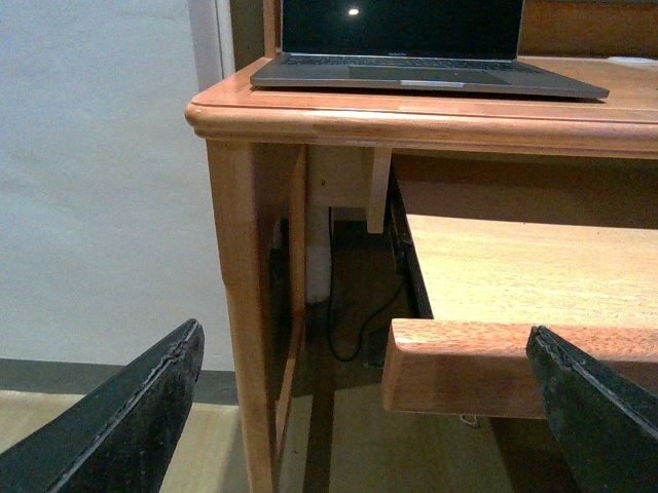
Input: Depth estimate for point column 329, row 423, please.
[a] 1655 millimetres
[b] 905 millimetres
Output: b
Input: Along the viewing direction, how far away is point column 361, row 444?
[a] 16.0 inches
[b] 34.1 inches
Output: b
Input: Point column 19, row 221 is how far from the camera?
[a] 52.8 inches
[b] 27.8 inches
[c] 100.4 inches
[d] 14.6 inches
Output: b
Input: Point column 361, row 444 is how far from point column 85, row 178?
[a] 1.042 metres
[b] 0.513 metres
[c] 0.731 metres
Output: c
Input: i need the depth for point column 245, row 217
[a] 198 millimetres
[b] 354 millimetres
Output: b
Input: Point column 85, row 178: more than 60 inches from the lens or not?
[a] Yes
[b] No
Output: b
